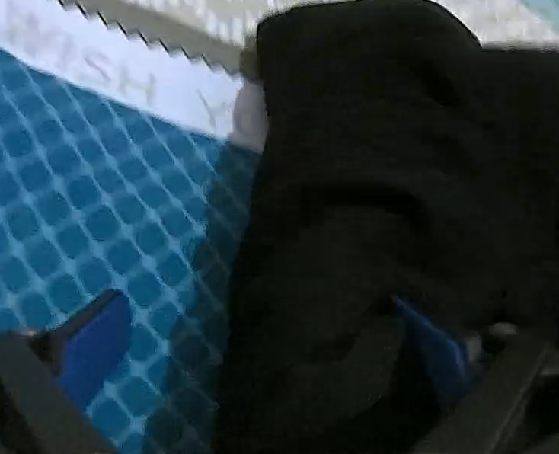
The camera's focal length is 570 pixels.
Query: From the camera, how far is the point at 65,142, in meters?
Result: Its depth is about 0.172 m.
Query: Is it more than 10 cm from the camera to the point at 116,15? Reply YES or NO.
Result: YES.
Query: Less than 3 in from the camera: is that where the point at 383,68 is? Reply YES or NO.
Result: NO.
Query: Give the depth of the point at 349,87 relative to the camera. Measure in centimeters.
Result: 20.6 cm or so.
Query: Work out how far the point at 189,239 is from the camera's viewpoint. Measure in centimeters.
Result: It's about 18.5 cm away.
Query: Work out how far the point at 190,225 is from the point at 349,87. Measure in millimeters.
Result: Best guess: 78 mm.
